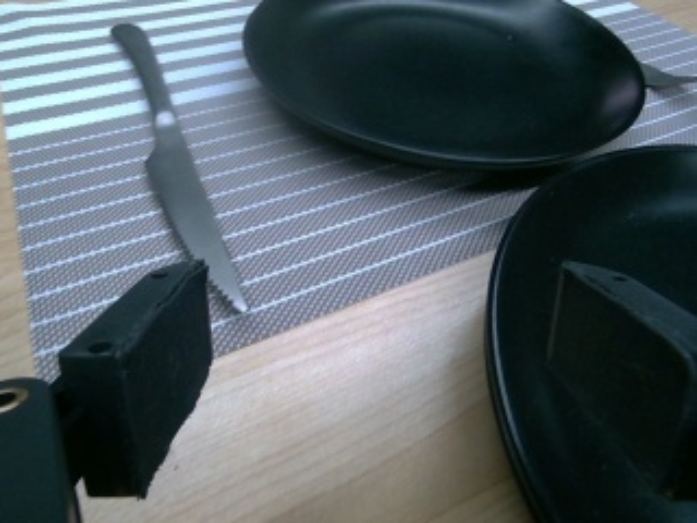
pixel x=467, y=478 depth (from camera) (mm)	140
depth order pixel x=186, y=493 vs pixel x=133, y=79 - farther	pixel x=133, y=79
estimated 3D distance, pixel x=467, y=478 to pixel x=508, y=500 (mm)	13
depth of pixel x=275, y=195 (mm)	209
